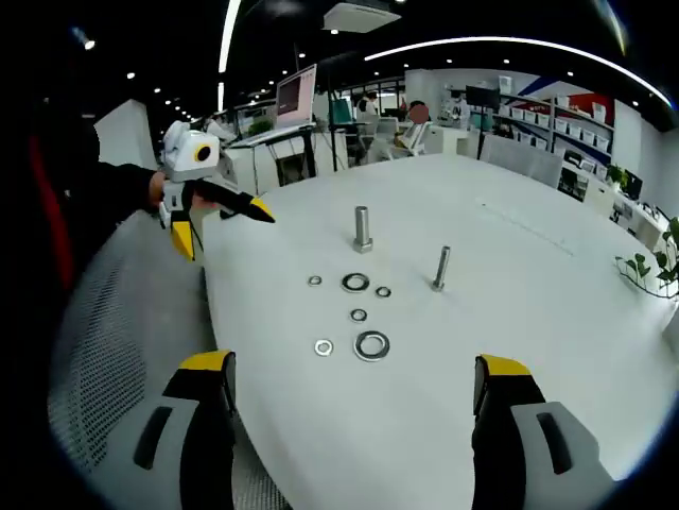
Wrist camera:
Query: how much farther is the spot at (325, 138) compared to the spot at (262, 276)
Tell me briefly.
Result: Close to 69.3 in.
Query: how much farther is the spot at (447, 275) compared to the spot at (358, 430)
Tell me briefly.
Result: Close to 5.4 in.
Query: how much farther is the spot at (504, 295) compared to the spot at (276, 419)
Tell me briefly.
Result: Close to 3.3 in.
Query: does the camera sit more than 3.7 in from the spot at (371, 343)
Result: Yes
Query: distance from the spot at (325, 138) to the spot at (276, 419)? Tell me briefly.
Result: About 93.2 in apart.
